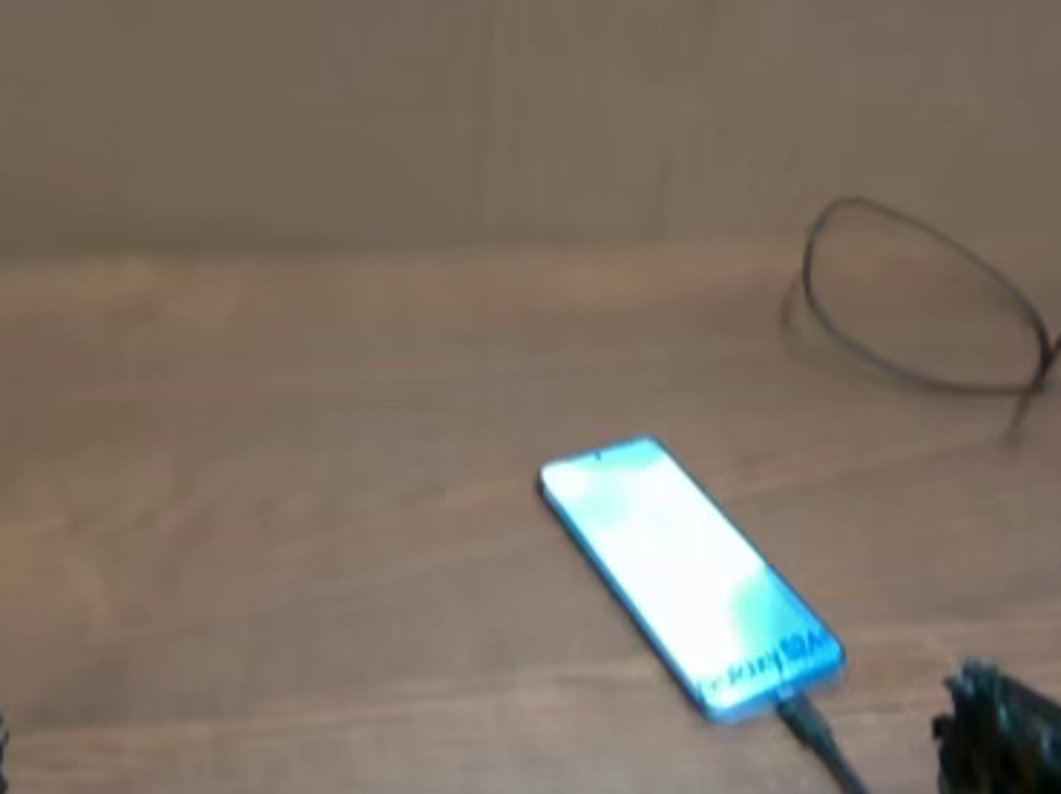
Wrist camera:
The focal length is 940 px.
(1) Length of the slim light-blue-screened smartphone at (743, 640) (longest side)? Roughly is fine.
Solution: 16 cm
